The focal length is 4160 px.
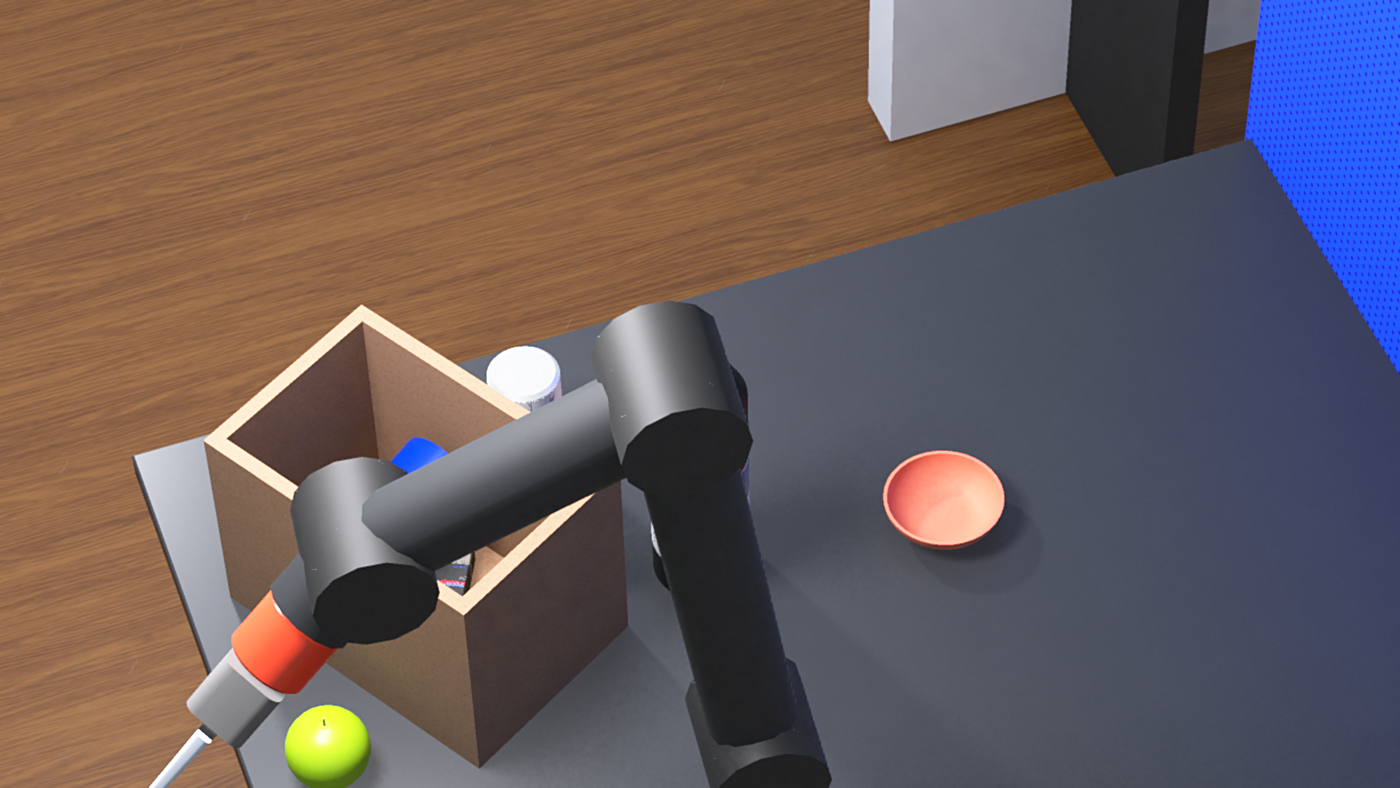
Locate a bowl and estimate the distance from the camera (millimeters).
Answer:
(943,499), 3793 millimeters

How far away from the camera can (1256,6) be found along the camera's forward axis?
544.7cm

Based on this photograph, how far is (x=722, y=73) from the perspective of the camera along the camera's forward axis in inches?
215.69

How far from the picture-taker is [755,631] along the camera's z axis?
324.8 cm

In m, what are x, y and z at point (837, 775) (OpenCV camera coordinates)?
(0.119, 0.330, 3.601)

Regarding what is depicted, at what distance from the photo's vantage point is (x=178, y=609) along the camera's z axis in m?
4.918

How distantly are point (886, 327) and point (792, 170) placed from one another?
1.446m

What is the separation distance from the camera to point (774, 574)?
374.5cm

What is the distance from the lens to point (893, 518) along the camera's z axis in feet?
12.286

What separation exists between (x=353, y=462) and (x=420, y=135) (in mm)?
2243

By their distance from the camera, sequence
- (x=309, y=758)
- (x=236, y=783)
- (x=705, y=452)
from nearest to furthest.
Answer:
(x=705, y=452)
(x=309, y=758)
(x=236, y=783)

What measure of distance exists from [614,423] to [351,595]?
273 millimetres

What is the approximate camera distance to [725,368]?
3.048 meters

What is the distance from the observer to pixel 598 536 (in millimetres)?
3573

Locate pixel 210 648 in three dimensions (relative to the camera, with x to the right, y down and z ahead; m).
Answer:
(-0.436, 0.227, 3.703)

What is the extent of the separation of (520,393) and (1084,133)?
71.78 inches

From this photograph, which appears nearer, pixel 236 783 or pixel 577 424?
pixel 577 424

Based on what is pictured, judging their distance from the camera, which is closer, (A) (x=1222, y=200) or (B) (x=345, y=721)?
(B) (x=345, y=721)
